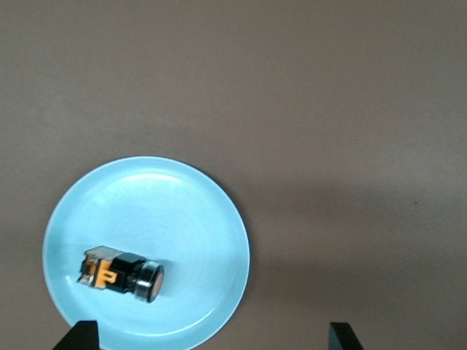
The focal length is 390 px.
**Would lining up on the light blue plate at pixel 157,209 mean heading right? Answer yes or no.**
no

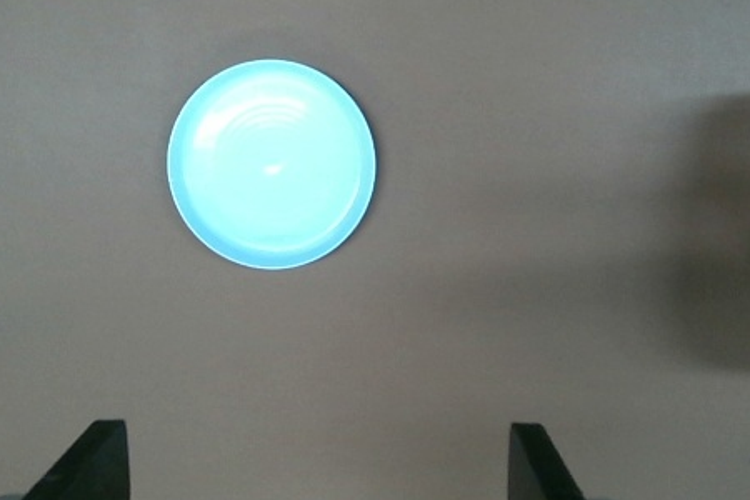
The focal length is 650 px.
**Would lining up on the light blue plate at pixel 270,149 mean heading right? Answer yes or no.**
no

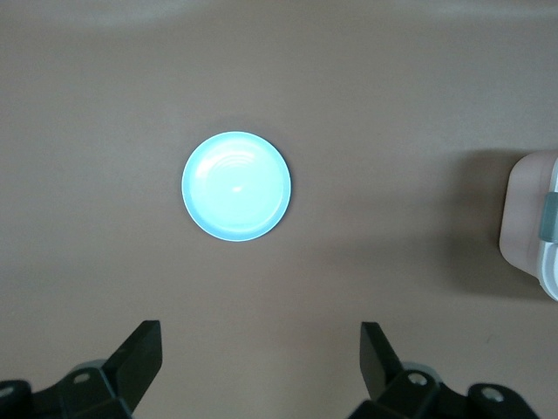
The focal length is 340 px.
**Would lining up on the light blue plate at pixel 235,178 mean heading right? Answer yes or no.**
no

